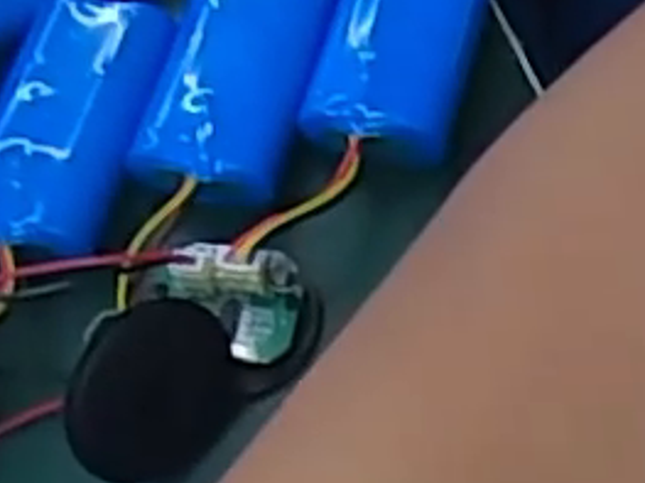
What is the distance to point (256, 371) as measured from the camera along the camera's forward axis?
305mm

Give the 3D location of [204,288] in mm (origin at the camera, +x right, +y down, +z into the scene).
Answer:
(-25, 10, 312)

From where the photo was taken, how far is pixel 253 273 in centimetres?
30.9

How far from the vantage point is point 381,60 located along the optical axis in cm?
33.0

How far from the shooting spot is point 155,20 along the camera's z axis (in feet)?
1.140

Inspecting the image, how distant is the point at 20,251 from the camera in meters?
0.319

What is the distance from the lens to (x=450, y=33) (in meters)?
0.340

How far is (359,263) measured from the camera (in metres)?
0.339

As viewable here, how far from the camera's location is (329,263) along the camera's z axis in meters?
0.338

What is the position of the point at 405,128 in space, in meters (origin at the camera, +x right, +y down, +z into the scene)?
(0.019, -0.026, 0.317)

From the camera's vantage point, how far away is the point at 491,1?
349 millimetres
